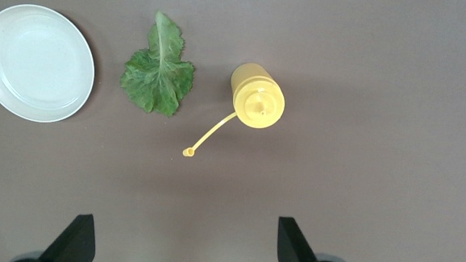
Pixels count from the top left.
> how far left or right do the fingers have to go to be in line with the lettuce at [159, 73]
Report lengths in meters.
left by 0.071 metres
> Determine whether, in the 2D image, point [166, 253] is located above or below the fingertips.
below
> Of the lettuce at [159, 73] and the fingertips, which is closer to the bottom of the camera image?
the fingertips
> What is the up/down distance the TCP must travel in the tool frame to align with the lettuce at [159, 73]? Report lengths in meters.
up by 0.080 metres
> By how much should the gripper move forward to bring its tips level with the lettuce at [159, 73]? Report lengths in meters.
0.372 metres
